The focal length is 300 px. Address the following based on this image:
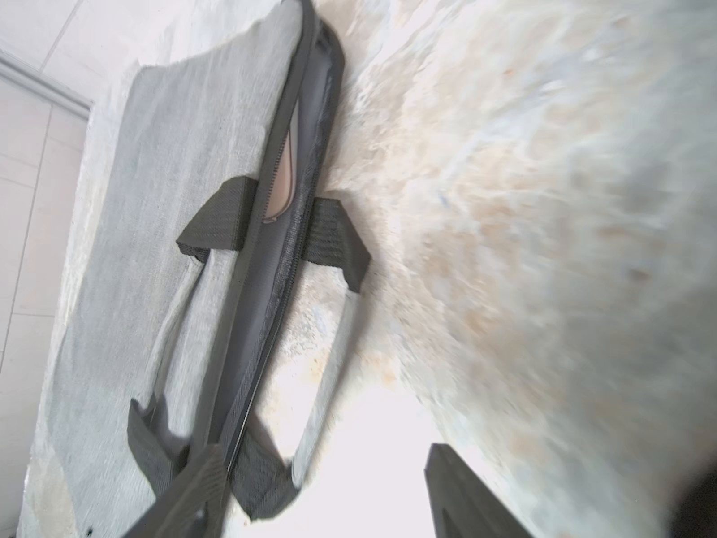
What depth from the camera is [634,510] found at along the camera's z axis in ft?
0.37

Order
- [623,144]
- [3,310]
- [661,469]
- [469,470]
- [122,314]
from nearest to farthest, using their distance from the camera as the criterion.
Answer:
[469,470], [661,469], [623,144], [122,314], [3,310]

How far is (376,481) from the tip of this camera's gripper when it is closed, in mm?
82

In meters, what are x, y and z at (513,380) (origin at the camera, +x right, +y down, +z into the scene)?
(0.066, 0.045, 0.136)

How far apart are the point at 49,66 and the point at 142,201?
1.690 feet

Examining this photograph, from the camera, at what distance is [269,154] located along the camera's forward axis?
6.87 inches

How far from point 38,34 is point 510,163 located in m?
0.73

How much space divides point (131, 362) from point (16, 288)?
1.663 feet

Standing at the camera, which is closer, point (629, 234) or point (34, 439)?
point (629, 234)

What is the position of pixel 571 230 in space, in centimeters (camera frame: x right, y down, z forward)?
(8.9, -1.5, 13.7)

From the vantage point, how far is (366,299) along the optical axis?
0.18m

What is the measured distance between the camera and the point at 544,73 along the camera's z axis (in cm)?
15.5

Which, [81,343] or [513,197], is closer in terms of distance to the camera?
[513,197]

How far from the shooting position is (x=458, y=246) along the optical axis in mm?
158

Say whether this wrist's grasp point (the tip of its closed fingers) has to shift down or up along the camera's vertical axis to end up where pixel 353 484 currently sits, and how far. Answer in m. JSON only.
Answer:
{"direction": "down", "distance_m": 0.056}

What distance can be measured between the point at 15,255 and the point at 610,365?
2.601 feet

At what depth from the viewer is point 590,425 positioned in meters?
0.12

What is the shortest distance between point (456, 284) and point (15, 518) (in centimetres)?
80.5

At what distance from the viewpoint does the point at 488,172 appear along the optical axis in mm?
158

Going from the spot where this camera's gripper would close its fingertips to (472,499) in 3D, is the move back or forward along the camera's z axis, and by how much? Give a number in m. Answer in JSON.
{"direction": "back", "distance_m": 0.023}

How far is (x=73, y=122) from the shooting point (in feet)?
1.84

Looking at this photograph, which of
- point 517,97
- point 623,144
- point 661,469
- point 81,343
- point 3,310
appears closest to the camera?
point 661,469

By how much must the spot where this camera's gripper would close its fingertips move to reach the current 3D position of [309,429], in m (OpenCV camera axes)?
(-0.021, 0.036, 0.081)

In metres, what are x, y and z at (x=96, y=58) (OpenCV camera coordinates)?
(-0.452, -0.338, 0.483)

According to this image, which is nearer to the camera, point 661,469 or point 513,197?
point 661,469

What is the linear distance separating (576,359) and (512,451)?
1.70 inches

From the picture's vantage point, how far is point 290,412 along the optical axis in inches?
7.43
